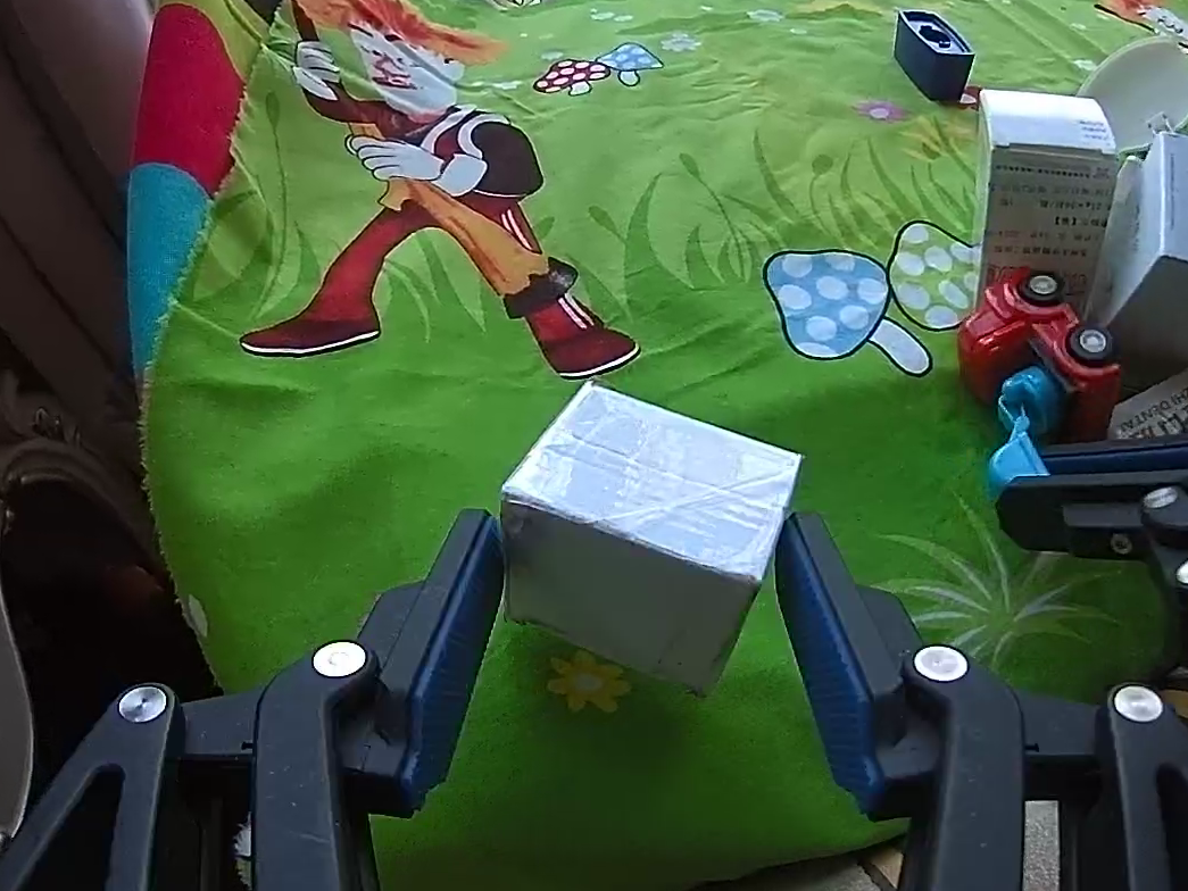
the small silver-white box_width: 4 cm
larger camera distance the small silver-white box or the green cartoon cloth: the green cartoon cloth
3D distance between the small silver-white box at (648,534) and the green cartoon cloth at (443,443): 8 cm
